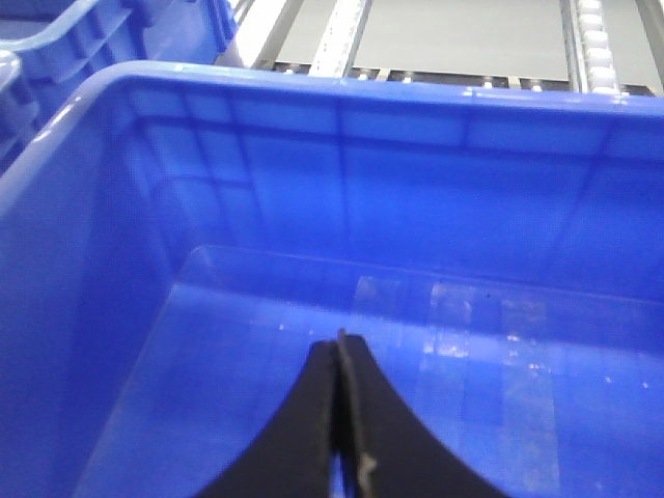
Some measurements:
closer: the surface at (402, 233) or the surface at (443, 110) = the surface at (443, 110)
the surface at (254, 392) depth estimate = 31.7 cm
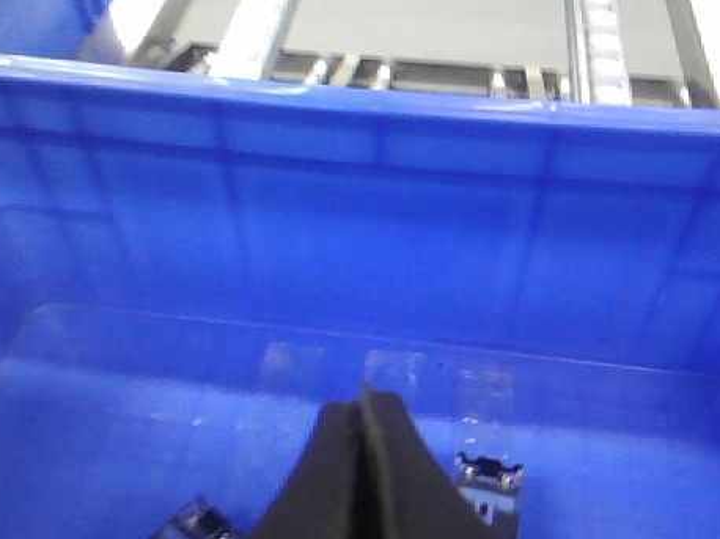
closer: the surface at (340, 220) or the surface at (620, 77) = the surface at (340, 220)
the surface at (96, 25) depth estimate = 58.4 cm
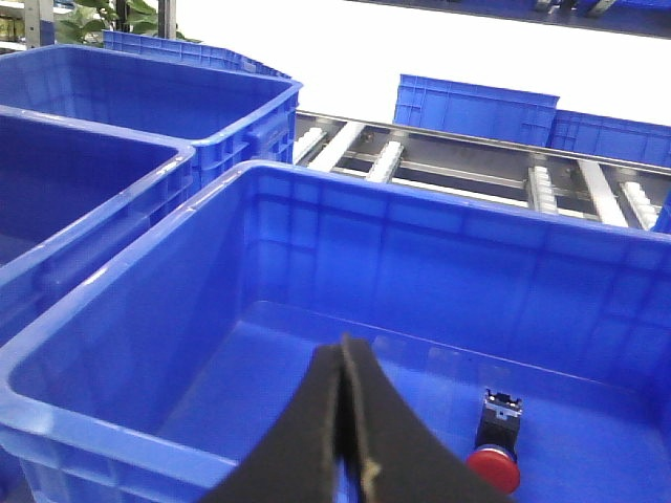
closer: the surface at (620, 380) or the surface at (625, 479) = the surface at (625, 479)
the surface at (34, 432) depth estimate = 21.0 cm
